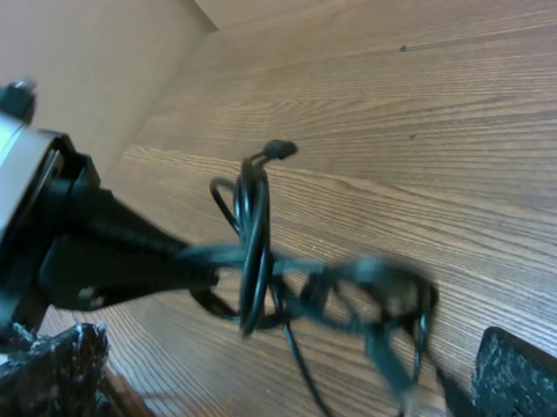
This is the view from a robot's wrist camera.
**Question:** How far is the surface at x=234, y=292 away from the surface at x=281, y=65?
**Answer:** approx. 17.1 in

**Question:** What's the depth of the surface at x=332, y=74 in this frame?
**Answer:** approx. 22.6 in

**Question:** I'm trying to tell which is farther from the camera, the surface at x=132, y=115 or the surface at x=319, y=202.
**Answer:** the surface at x=132, y=115

**Question:** what's the gap in depth from the surface at x=234, y=292 to the surface at x=281, y=65
**Answer:** approx. 8.8 in

**Question:** Which of these is closer to the viewer: the surface at x=145, y=21 or the surface at x=123, y=211?
**Answer:** the surface at x=123, y=211

**Question:** how far apart the surface at x=132, y=115 and the surface at x=145, y=21
**Answer:** approx. 9.2 in

